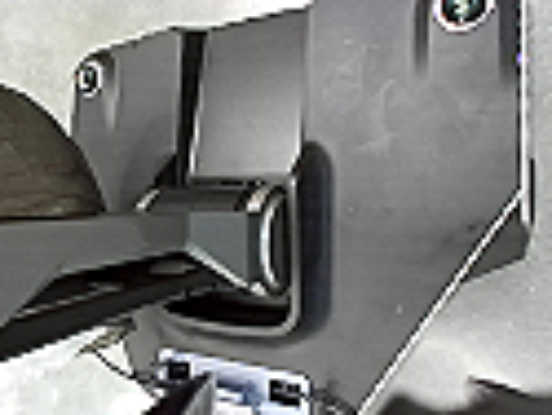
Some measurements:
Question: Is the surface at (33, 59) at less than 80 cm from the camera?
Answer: Nope

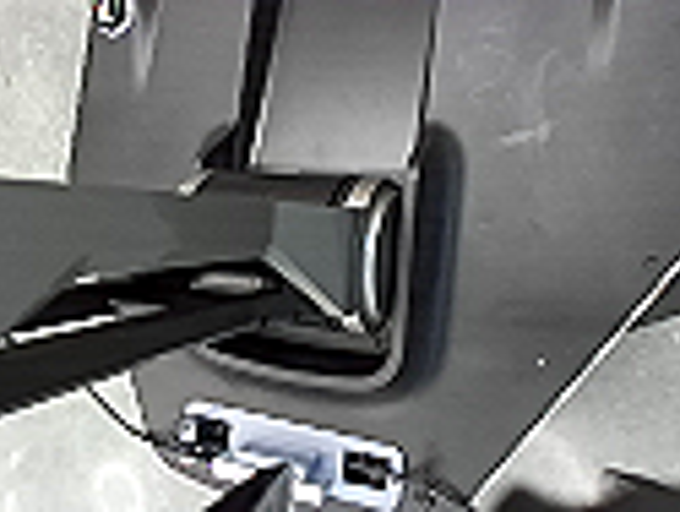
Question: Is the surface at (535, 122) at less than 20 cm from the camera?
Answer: Nope

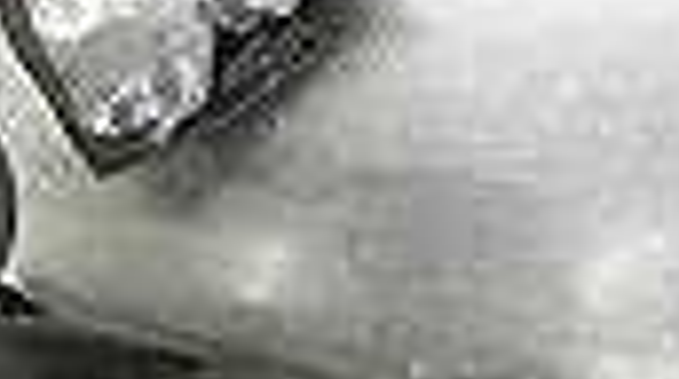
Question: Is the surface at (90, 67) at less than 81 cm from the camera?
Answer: Yep

